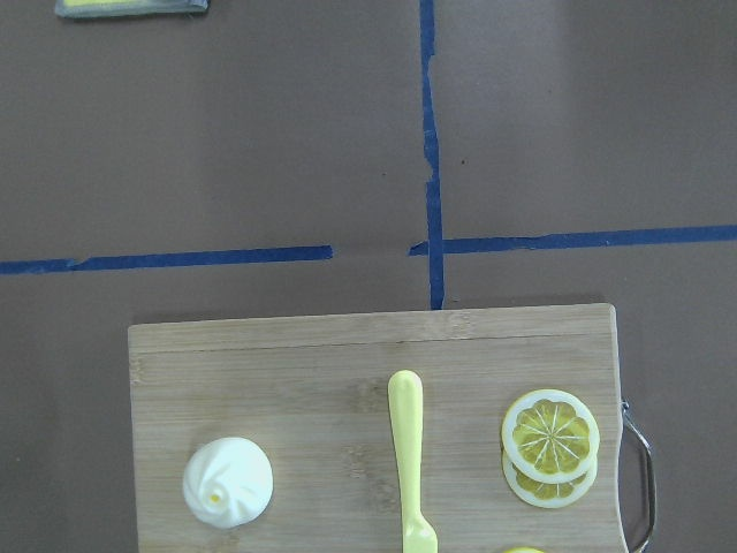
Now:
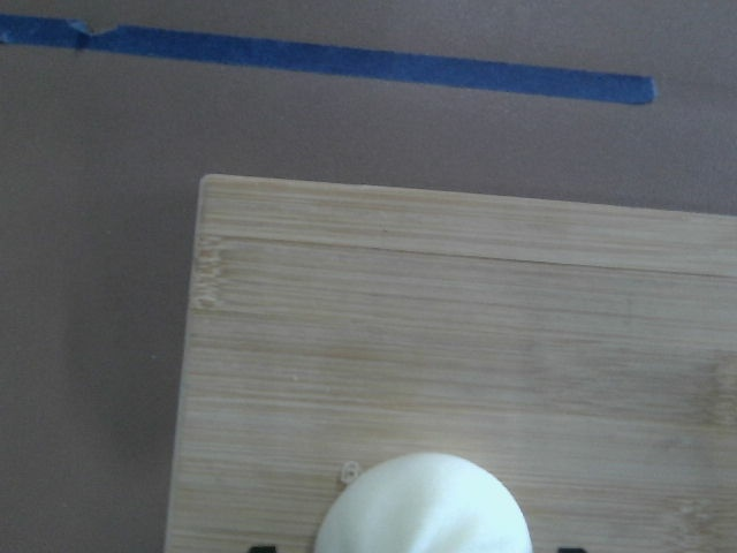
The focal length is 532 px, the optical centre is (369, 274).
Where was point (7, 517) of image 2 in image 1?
[75, 481]
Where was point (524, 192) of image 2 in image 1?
[276, 310]
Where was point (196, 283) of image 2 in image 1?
[131, 375]
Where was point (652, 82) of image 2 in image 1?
[331, 247]
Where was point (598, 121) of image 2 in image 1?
[306, 270]
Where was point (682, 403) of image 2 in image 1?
[343, 404]
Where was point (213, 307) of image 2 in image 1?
[139, 384]
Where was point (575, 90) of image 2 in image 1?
[294, 257]
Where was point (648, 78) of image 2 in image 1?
[329, 246]
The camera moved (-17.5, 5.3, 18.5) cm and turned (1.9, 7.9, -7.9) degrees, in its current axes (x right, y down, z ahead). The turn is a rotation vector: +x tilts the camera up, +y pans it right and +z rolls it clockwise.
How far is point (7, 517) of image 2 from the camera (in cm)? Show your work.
Same point in image 1: (75, 481)
Lens distortion: small
With the camera's turn undone = (75, 481) rotated by (-1.9, -7.9, 7.9) degrees = (-65, 470)
Shift in x = -65 - 7 = -72 px
Pixels from centre = -65 - 369 = -434 px
Depth = (focal length × move right - pixels from centre × move ahead) / shift = (532 × (-17.5) - (-434) × 18.5) / (-72) = (-9310 - (-8029)) / (-72) = -1281 / (-72) = 17.8 cm
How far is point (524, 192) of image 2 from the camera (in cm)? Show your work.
Same point in image 1: (276, 310)
Lens distortion: small
With the camera's turn undone = (276, 310) rotated by (-1.9, -7.9, 7.9) degrees = (192, 311)
Shift in x = 192 - 524 = -332 px
Pixels from centre = 192 - 369 = -177 px
Depth = (focal length × move right - pixels from centre × move ahead) / shift = (532 × (-17.5) - (-177) × 18.5) / (-332) = (-9310 - (-3274.5)) / (-332) = -6035.5 / (-332) = 18.2 cm
